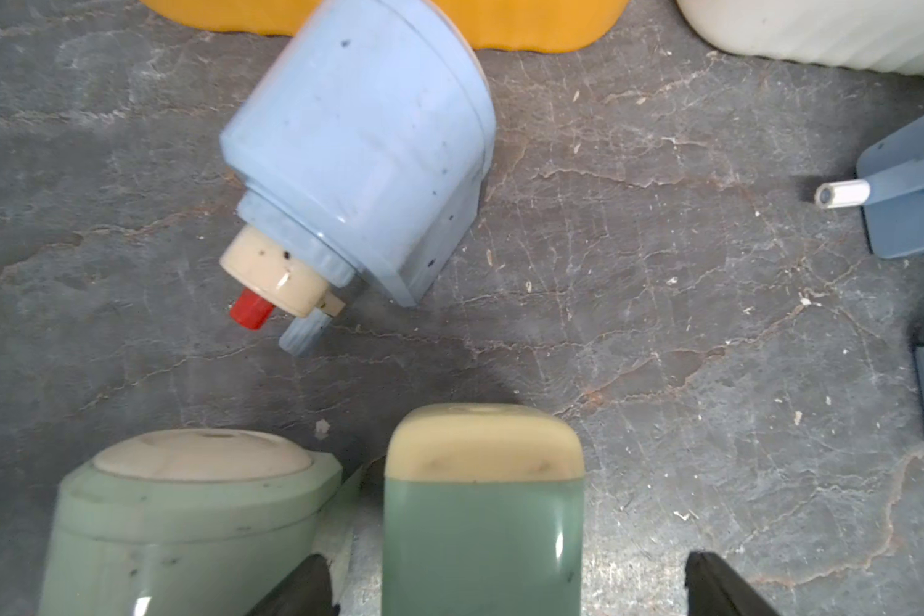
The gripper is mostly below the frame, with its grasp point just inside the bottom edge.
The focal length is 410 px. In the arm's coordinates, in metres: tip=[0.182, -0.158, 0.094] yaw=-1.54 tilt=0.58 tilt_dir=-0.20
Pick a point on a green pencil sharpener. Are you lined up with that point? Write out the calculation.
Green pencil sharpener: at (480, 566)
Going straight down, the gripper lands at: (499, 568)
Offset right in the picture ≈ -0.005 m
Offset up in the picture ≈ 0.000 m
Picture right, in the arm's axes = (cos(yaw), sin(yaw)) = (cos(-1.54), sin(-1.54)) = (0.031, -1.000)
Picture up, in the arm's axes = (-sin(yaw), cos(yaw)) = (1.000, 0.031)
Move = offset right * picture right + offset up * picture up = -0.005 * (0.031, -1.000) + 0.000 * (1.000, 0.031) = (0.000, 0.005) m
New position = tip + move = (0.182, -0.158) + (0.000, 0.005) = (0.182, -0.153) m
Distance to move = sqrt(0.000^2 + 0.005^2) = 0.005 m
Lined up (within 0.02 m)? 0.005 < 0.02, so yes
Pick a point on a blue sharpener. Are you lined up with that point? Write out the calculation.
Blue sharpener: at (361, 148)
Going straight down, the gripper lands at: (499, 568)
Offset right in the picture ≈ -0.033 m
Offset up in the picture ≈ 0.094 m
Picture right, in the arm's axes = (cos(yaw), sin(yaw)) = (cos(-1.54), sin(-1.54)) = (0.031, -1.000)
Picture up, in the arm's axes = (-sin(yaw), cos(yaw)) = (1.000, 0.031)
Move = offset right * picture right + offset up * picture up = -0.033 * (0.031, -1.000) + 0.094 * (1.000, 0.031) = (0.093, 0.036) m
New position = tip + move = (0.182, -0.158) + (0.093, 0.036) = (0.275, -0.122) m
Distance to move = sqrt(0.093^2 + 0.036^2) = 0.100 m
Lined up (within 0.02 m)? 0.100 >= 0.02, so no
